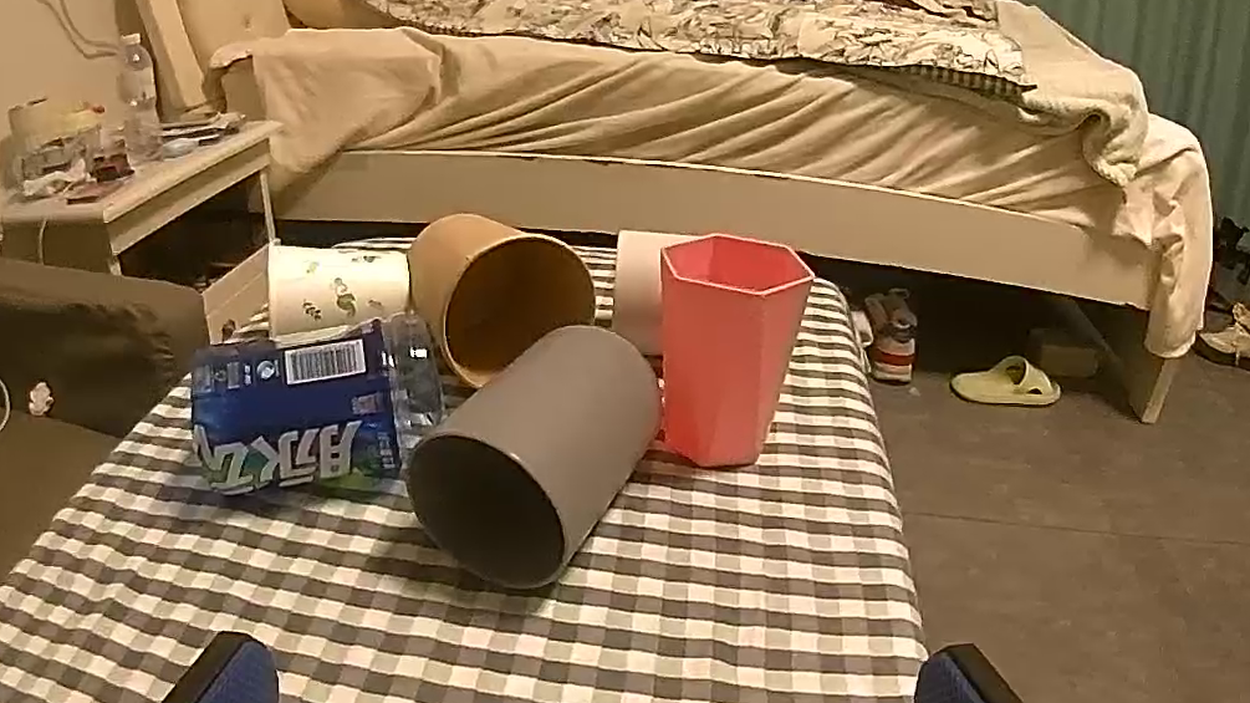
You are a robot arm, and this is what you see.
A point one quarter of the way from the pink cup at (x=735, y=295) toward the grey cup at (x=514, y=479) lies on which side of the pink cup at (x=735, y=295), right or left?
left
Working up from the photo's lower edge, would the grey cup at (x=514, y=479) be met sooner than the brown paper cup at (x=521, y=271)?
yes
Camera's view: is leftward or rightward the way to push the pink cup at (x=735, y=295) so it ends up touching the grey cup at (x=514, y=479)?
leftward
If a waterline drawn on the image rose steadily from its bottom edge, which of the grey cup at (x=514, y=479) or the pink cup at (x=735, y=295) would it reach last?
the pink cup
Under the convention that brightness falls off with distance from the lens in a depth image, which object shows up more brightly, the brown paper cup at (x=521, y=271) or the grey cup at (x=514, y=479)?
the grey cup
